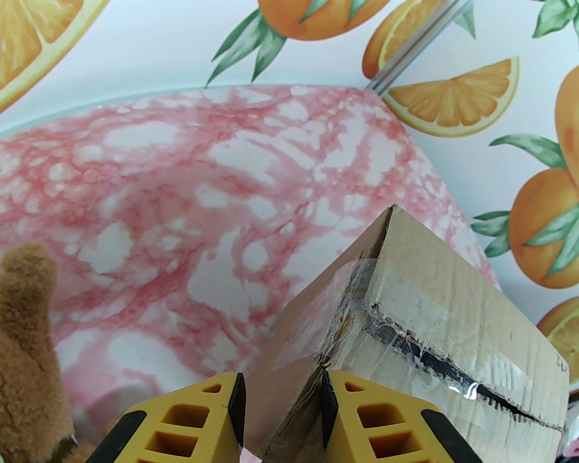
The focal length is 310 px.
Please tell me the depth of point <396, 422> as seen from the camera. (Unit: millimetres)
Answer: About 62 mm
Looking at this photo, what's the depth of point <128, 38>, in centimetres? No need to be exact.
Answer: About 24 cm
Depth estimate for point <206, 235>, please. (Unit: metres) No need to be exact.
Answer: About 0.28 m
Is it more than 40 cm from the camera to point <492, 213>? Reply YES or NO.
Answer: YES
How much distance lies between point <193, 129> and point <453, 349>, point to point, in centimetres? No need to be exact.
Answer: About 33 cm
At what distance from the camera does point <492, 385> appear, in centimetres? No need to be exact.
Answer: About 11 cm
